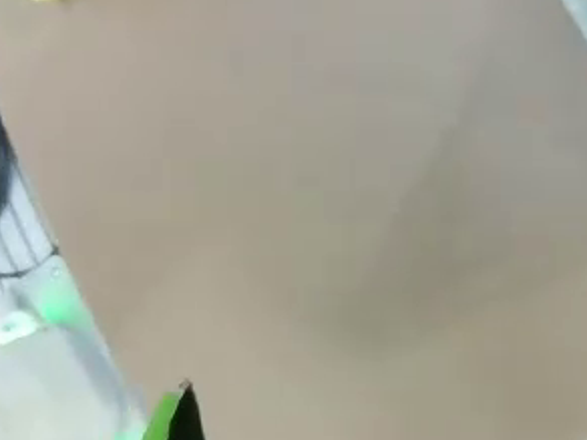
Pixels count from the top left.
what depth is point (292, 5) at 16.8 in
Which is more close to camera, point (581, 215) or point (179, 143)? Point (581, 215)
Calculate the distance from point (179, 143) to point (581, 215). 9.9 in
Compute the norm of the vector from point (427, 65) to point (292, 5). 3.6 in
